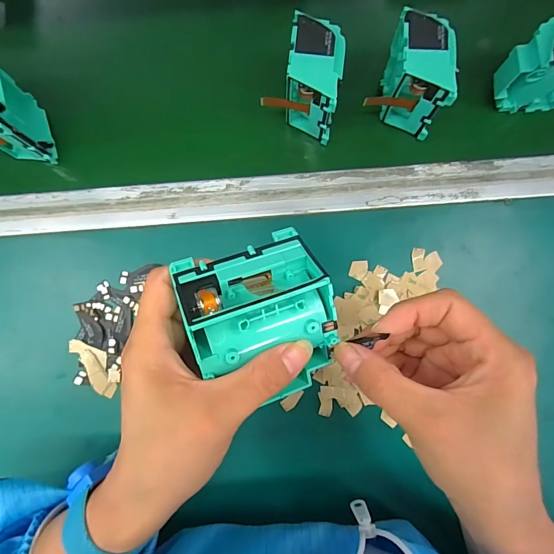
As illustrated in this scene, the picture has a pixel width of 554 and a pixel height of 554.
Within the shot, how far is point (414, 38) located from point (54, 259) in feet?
1.125

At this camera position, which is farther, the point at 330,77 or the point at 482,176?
the point at 482,176

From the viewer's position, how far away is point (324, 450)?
1.011ft

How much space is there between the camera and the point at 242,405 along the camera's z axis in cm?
17.2

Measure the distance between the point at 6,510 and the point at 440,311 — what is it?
0.276 metres

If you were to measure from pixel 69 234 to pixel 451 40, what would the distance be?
0.349 metres

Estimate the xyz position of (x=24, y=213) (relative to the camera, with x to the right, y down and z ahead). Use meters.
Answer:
(-0.228, -0.058, 0.334)

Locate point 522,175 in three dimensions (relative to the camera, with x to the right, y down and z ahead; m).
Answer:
(0.217, -0.089, 0.327)

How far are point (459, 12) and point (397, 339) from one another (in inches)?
14.00

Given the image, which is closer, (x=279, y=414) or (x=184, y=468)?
(x=184, y=468)

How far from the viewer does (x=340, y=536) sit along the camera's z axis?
0.787 ft

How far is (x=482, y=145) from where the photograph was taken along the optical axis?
1.215ft

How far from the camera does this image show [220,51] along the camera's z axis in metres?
0.405

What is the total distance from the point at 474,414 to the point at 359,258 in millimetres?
175

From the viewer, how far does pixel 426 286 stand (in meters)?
0.318

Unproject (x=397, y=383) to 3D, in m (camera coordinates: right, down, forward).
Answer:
(0.058, 0.051, 0.181)

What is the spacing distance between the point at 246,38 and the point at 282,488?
0.437m

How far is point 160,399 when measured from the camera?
0.171 metres

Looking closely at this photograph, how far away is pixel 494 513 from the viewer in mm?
168

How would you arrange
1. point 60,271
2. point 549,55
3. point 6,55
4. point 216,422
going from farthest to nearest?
point 6,55 > point 60,271 > point 549,55 > point 216,422

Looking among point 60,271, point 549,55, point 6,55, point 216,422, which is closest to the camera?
point 216,422

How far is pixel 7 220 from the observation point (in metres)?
0.333

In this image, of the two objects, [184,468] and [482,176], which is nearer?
[184,468]
